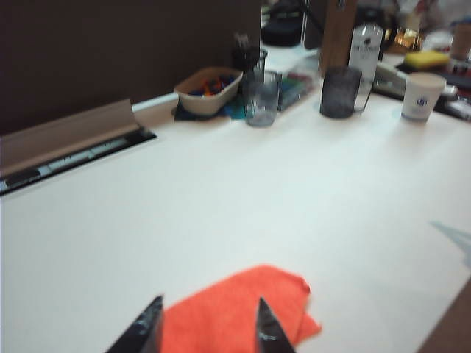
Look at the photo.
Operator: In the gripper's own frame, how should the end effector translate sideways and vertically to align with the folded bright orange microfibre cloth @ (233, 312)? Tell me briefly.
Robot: The gripper should go 0.001 m left and 0.215 m down.
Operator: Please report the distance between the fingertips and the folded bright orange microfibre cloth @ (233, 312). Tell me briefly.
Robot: It measures 0.277 m.
